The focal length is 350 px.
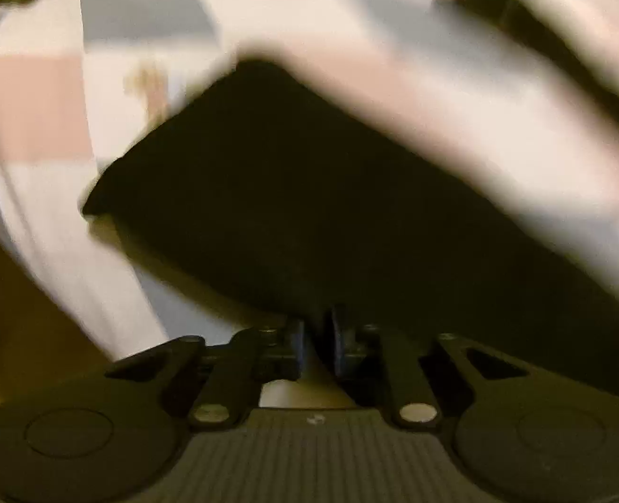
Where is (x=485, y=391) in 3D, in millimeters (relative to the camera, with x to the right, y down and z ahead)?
(38, 31, 65)

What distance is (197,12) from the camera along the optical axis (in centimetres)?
24.8

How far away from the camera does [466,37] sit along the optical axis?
0.28 m

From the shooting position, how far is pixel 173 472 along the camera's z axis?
4.8 centimetres

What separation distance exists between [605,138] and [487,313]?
0.27 m

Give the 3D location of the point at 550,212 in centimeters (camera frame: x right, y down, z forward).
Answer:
(19.3, -2.9, 23.4)

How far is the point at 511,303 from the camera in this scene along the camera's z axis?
188mm

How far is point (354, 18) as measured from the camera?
0.873 ft

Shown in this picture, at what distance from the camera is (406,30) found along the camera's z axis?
0.27 meters

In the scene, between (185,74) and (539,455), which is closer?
(539,455)

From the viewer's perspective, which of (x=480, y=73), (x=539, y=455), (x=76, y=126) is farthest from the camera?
(x=480, y=73)

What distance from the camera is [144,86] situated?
0.745ft

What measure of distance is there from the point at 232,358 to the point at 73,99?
0.27m

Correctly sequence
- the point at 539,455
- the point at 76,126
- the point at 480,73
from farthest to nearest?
the point at 480,73
the point at 76,126
the point at 539,455

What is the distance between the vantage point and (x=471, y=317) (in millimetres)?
182

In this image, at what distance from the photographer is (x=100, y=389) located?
0.07 meters

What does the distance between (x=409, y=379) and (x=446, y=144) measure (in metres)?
0.21

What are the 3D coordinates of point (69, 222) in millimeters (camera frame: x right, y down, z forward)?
(-168, -17, 204)

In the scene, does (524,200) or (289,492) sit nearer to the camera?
(289,492)

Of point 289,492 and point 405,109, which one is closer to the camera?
point 289,492

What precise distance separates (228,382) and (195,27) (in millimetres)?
286

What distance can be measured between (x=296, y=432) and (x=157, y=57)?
0.28 metres

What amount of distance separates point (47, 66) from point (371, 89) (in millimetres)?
313
